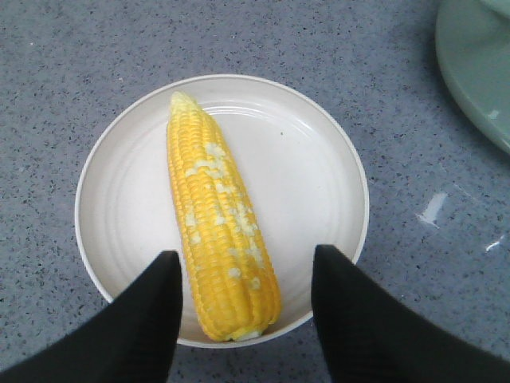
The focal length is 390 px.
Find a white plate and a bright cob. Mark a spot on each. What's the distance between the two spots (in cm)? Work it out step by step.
White plate: pixel (300, 163), depth ~ 28.6 cm
Bright cob: pixel (233, 279), depth ~ 20.4 cm
Gap in the image plane ~ 7.8 cm
Depth gap = 28.6 - 20.4 = 8.2 cm
Total distance = sqrt(gap in the image plane**2 + depth gap**2) = sqrt(7.8**2 + 8.2**2) = 11.3 cm
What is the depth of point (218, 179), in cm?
23.9
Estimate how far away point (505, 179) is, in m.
0.289
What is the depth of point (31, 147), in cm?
30.6
